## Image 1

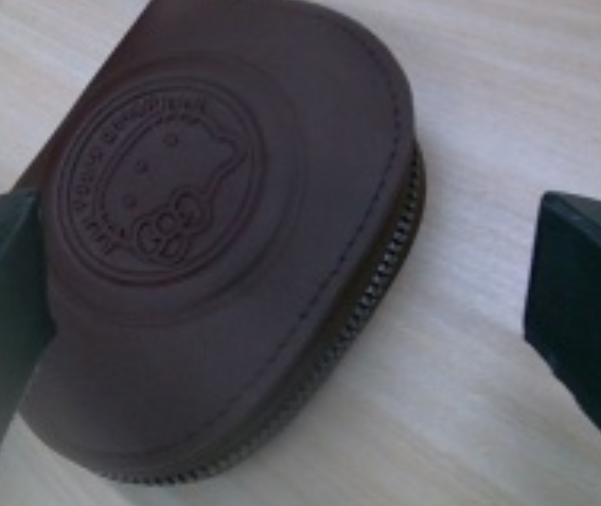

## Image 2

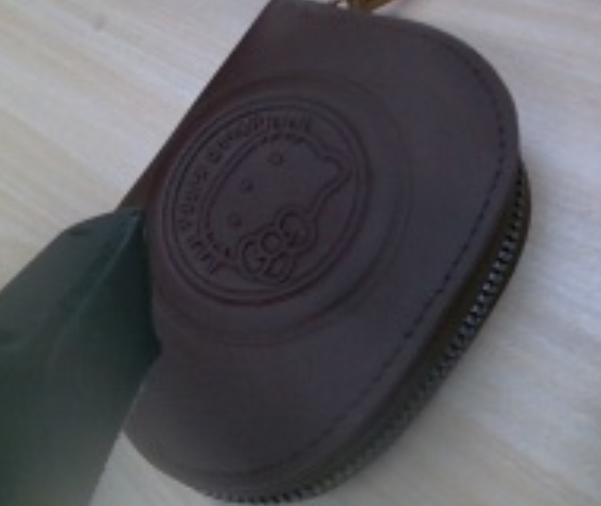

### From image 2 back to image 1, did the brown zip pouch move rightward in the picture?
no

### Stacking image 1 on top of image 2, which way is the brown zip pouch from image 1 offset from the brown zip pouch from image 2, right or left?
left

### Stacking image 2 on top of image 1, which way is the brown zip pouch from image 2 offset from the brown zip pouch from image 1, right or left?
right

